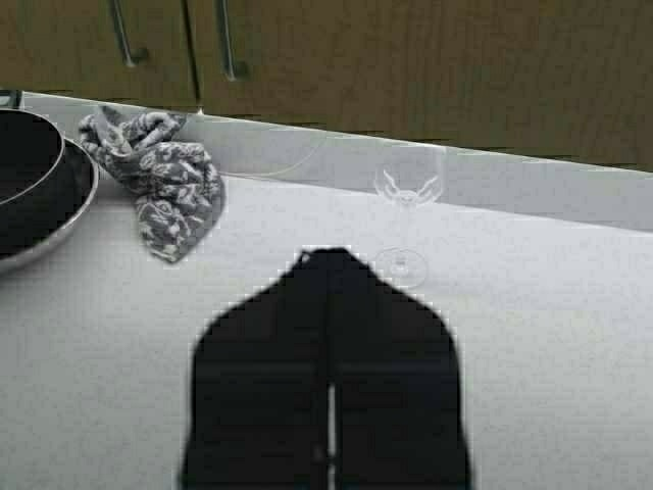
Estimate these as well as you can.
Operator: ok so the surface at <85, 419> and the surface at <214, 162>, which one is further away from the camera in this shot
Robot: The surface at <214, 162>
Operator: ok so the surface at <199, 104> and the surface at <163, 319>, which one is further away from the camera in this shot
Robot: The surface at <163, 319>
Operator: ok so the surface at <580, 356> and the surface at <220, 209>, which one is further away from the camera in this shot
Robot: The surface at <220, 209>
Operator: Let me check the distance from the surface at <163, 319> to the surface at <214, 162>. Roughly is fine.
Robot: 9 in
